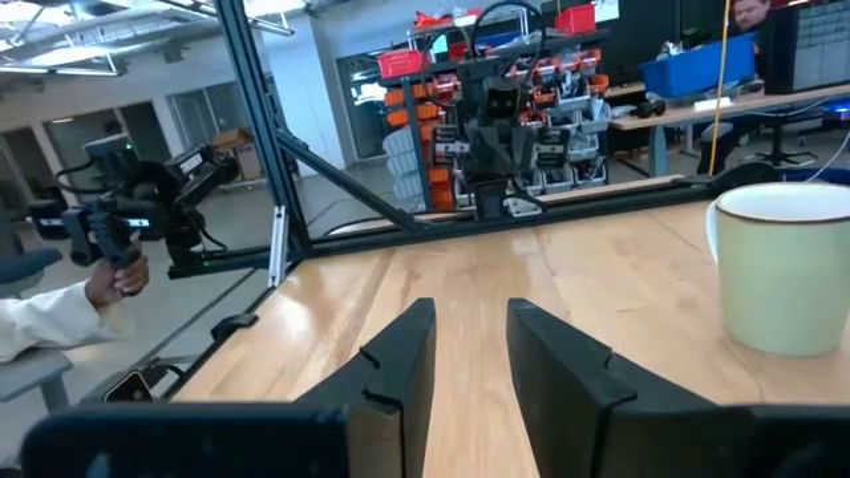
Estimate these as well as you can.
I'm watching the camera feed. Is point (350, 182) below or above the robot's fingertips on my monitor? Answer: above
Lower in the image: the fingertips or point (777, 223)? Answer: the fingertips
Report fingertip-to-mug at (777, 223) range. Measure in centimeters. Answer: 30
